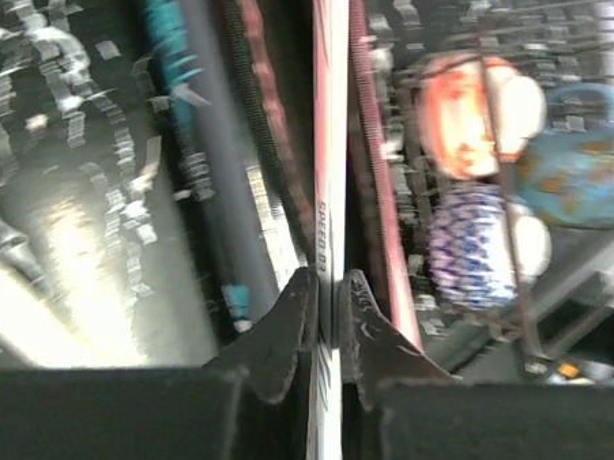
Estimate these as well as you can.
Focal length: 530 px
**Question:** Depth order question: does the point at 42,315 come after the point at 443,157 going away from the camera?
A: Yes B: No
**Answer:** B

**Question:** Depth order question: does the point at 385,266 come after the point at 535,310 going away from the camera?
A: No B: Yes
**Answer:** A

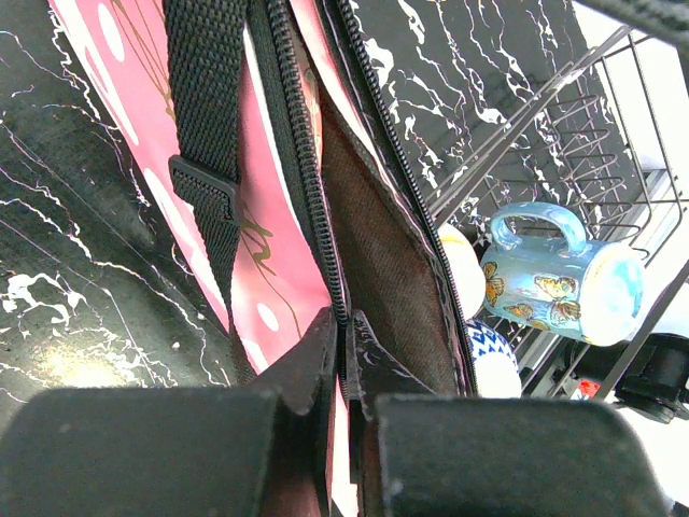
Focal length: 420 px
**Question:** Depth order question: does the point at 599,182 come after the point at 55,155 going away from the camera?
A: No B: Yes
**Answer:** B

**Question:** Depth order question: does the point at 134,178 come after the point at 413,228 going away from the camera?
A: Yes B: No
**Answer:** A

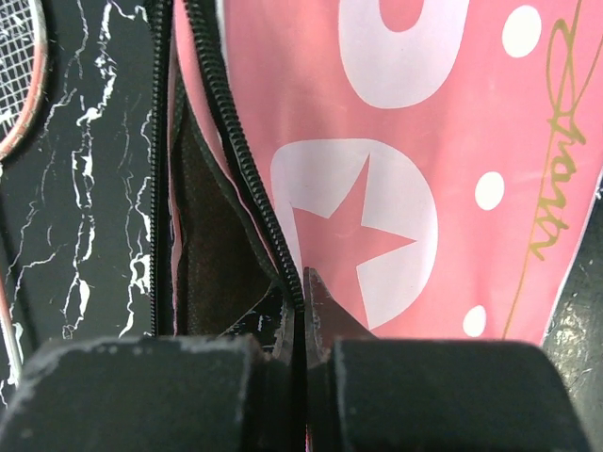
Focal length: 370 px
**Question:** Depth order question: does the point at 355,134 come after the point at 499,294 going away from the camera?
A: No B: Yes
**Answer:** A

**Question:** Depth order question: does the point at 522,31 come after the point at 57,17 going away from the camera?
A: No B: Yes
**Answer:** A

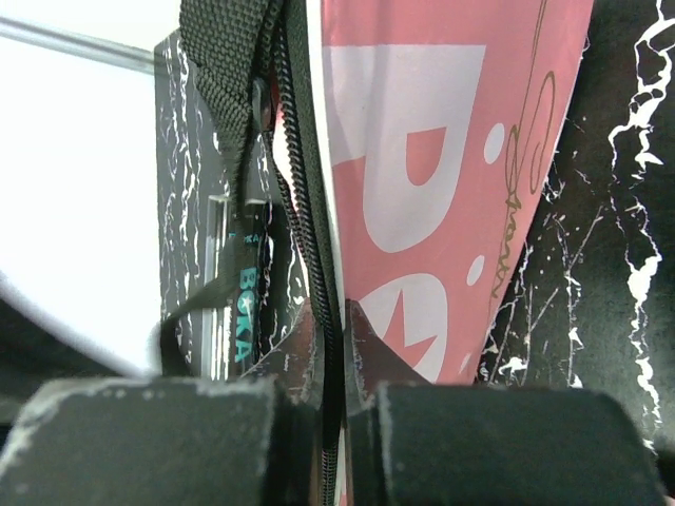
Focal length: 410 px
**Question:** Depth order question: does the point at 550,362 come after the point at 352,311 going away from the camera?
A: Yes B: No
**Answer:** A

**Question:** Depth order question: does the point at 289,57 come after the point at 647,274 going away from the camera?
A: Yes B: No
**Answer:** B

